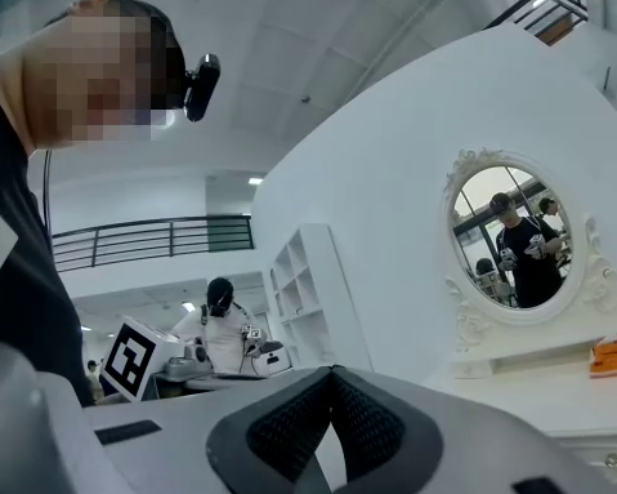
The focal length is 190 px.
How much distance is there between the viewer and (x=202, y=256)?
332.2cm

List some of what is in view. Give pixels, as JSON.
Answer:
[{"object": "table", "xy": [591, 397]}]

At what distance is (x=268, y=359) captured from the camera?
228.1cm

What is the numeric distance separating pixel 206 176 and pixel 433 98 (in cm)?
473.5

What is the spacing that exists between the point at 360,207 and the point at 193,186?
413.2 cm

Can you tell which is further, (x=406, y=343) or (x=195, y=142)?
(x=195, y=142)

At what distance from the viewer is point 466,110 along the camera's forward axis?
597mm

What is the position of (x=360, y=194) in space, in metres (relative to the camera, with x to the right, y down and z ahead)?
(0.331, -0.352, 1.236)

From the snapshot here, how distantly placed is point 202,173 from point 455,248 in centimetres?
493.7

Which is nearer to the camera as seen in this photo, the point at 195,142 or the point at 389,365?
the point at 389,365

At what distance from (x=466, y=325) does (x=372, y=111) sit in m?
1.328

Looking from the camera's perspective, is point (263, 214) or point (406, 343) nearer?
point (406, 343)

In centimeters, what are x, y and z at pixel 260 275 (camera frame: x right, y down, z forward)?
(-93.3, 54.0, 374.0)

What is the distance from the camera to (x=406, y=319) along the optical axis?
92.4 cm

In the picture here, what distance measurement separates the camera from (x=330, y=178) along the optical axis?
1537 millimetres

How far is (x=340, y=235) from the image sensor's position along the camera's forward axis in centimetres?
143.9

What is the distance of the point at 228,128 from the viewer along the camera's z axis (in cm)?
436.9

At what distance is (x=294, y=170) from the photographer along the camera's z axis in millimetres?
2152
